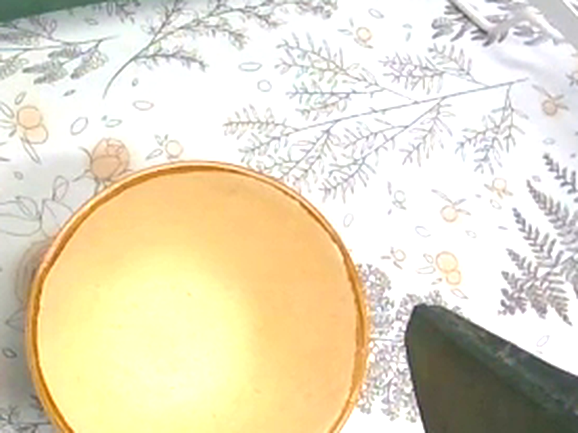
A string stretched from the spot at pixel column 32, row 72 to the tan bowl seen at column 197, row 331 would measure 13.3 cm.
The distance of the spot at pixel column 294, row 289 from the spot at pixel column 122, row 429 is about 7.7 cm.
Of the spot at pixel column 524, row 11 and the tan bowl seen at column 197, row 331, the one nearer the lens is the tan bowl seen at column 197, row 331.
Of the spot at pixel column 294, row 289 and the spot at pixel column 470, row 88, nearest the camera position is the spot at pixel column 294, row 289.
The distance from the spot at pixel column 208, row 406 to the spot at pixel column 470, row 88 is 21.6 cm.
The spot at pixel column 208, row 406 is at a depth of 30.8 cm.
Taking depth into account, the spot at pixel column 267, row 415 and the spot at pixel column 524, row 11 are 27.6 cm apart.
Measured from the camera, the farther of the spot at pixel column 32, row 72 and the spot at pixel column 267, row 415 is the spot at pixel column 32, row 72.
